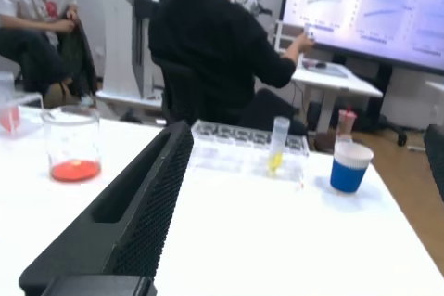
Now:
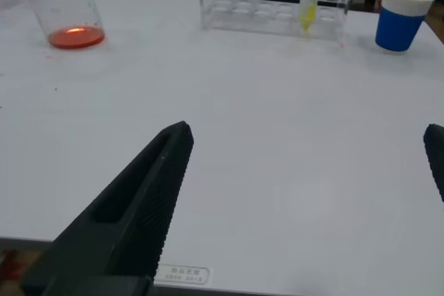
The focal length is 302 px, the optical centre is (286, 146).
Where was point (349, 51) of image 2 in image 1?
[309, 191]
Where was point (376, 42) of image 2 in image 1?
[331, 183]
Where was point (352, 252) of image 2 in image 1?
out of view
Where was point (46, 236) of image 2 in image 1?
out of view
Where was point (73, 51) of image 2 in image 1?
[71, 183]
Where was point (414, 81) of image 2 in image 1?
[360, 221]
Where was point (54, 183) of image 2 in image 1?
out of view
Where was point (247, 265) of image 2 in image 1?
out of view
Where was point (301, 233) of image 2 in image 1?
out of view
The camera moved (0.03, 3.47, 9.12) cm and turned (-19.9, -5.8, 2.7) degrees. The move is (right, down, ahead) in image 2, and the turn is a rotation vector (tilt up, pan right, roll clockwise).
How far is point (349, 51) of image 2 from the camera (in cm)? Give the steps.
Match in image 1: (309, 191)
Lens distortion: small
With the camera's turn undone = (309, 191) rotated by (19.9, 5.8, -2.7) degrees = (340, 83)
Disparity in y = 83 − 51 = 32 px
Pixels from centre = 83 − 146 = -63 px
Depth = (focal length × move down − pixels from centre × move ahead) ÷ disparity = (302 × 3.47 − (-63) × 9.12) ÷ 32 = (1047.94 − (-574.56)) ÷ 32 = 1622.5 ÷ 32 = 50.7 cm
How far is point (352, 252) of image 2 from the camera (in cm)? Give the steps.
Match in image 1: out of view, so can't triangulate
Depth ≈ 23.6 cm
